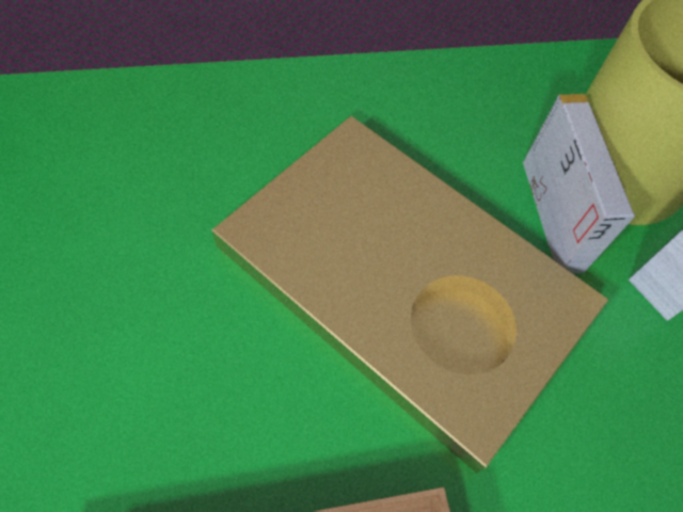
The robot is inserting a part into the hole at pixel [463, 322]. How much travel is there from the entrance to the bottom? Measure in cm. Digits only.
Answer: 1.4
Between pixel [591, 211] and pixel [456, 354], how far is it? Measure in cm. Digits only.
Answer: 8.9
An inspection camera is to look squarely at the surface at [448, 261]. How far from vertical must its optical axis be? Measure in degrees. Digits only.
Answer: 0
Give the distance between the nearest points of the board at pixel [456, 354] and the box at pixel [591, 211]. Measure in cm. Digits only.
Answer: 0.5
